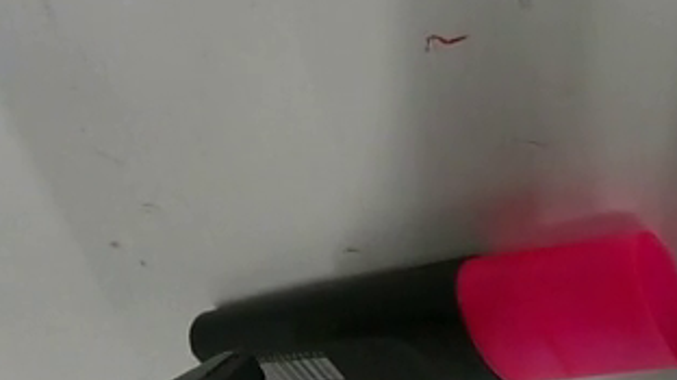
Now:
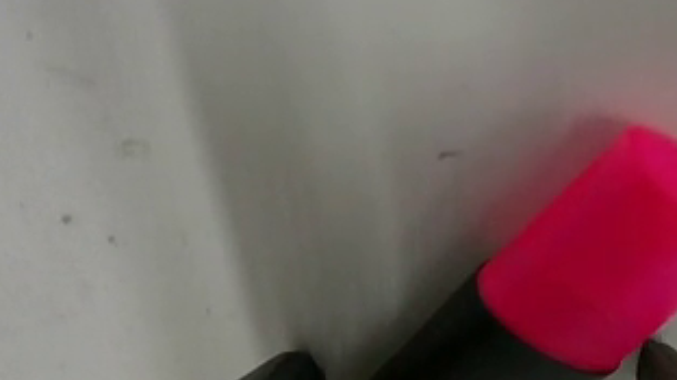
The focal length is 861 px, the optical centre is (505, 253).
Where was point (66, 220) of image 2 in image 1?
[111, 250]
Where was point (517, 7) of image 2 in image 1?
[381, 167]
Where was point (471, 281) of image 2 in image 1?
moved
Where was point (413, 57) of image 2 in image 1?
[317, 187]
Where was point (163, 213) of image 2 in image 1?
[170, 258]
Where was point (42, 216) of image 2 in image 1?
[97, 244]
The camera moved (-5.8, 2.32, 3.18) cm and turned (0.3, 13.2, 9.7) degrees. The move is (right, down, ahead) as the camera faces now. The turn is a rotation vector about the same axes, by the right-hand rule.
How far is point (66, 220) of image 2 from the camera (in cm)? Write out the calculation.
Match in image 1: (111, 250)
Lens distortion: small
Without the rotation = (111, 250) rotated by (-0.3, -13.2, -9.7) degrees = (-155, 349)
Disparity in x = -155 - 66 = -221 px
Pixels from centre = -155 - 505 = -660 px
Depth = (focal length * move right - pixels from centre * move ahead) / disparity = (861 * (-5.8) - (-660) * 3.18) / (-221) = (-4993.8 - (-2098.8)) / (-221) = -2895 / (-221) = 13.1 cm
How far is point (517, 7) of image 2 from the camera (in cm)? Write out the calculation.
Match in image 1: (381, 167)
Lens distortion: small
Without the rotation = (381, 167) rotated by (-0.3, -13.2, -9.7) degrees = (155, 207)
Disparity in x = 155 - 517 = -362 px
Pixels from centre = 155 - 505 = -350 px
Depth = (focal length * move right - pixels from centre * move ahead) / disparity = (861 * (-5.8) - (-350) * 3.18) / (-362) = (-4993.8 - (-1113)) / (-362) = -3880.8 / (-362) = 10.7 cm
